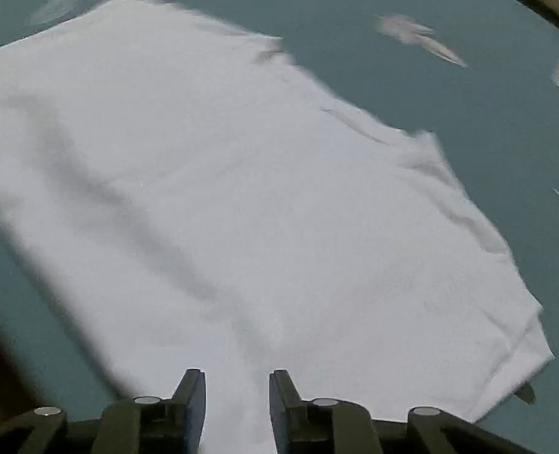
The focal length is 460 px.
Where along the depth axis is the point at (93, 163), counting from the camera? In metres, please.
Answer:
roughly 0.308 metres
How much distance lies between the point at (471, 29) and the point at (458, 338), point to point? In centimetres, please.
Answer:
roughly 50.6 centimetres
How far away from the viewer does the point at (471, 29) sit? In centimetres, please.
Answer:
roughly 58.2 centimetres
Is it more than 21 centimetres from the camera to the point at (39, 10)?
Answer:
yes
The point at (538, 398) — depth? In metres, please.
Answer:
roughly 0.270 metres
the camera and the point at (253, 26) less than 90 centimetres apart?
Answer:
yes
